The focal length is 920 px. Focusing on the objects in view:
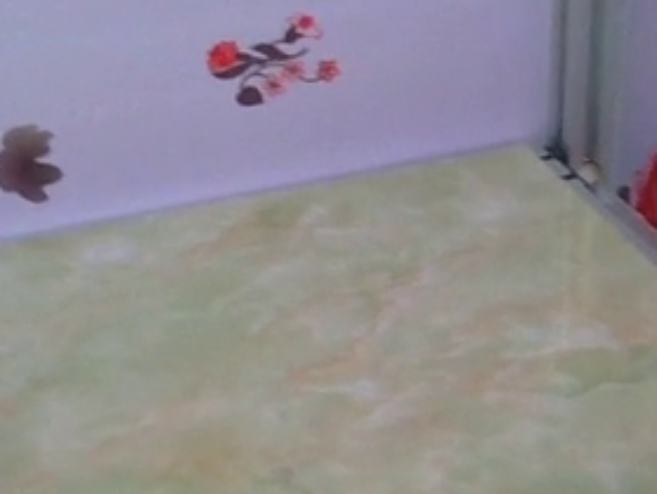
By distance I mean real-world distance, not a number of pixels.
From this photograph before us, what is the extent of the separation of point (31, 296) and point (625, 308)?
10.41 inches

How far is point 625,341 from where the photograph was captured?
0.358 meters

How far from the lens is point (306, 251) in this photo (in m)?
0.447

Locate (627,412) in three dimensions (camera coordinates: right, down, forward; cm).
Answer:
(10.9, 6.0, 32.0)

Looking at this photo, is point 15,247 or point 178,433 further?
point 15,247

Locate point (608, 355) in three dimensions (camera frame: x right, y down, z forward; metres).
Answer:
(0.111, 0.043, 0.351)

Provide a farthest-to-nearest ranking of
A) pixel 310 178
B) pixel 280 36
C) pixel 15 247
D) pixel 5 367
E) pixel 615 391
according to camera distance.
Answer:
pixel 310 178, pixel 280 36, pixel 15 247, pixel 5 367, pixel 615 391

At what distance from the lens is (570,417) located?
322 millimetres

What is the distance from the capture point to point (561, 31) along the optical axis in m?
0.541

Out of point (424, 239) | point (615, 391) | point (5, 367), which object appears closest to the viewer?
point (615, 391)

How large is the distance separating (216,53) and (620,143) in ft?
0.781

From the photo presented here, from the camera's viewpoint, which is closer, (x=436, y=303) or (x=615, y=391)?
(x=615, y=391)

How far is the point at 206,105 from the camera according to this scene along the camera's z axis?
523 mm

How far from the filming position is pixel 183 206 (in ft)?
1.786

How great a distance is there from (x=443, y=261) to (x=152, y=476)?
17.1 cm

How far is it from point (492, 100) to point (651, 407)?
0.923 ft

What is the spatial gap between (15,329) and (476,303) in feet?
0.649

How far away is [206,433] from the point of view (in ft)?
1.110

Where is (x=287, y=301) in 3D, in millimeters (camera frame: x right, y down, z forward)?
(-17, 24, 411)

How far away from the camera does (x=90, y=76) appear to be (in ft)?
1.656

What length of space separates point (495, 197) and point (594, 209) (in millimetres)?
52

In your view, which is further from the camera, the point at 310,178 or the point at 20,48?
the point at 310,178

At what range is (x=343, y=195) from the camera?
497 millimetres
